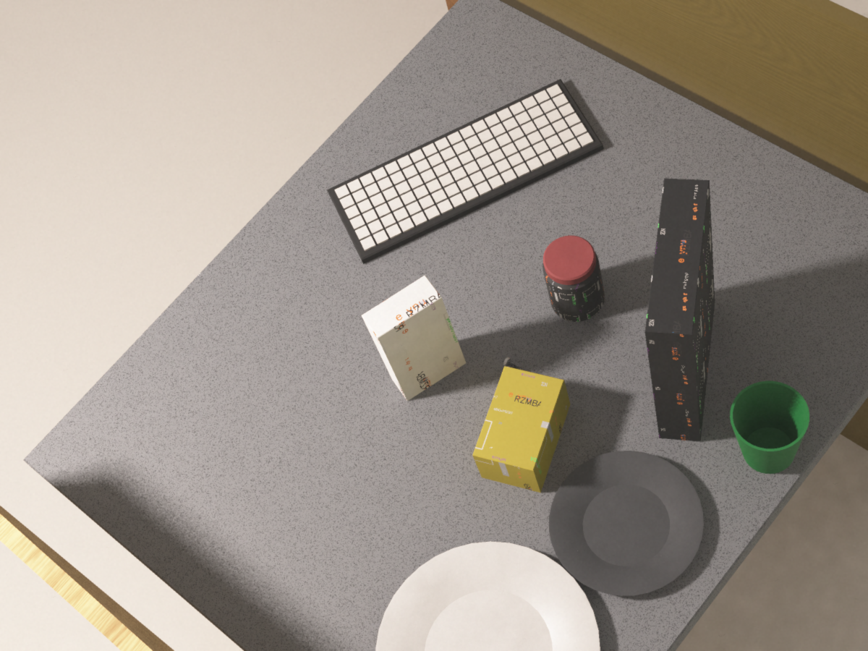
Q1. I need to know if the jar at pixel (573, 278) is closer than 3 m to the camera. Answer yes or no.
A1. yes

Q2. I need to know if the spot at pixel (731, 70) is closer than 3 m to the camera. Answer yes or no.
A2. yes

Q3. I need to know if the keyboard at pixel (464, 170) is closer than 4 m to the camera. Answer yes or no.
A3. yes

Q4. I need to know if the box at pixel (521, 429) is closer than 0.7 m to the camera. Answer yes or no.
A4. no

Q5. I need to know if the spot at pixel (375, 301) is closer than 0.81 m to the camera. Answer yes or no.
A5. no

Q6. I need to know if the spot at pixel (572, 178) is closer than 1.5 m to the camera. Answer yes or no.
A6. no

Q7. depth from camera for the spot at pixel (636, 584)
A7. 1.7 m

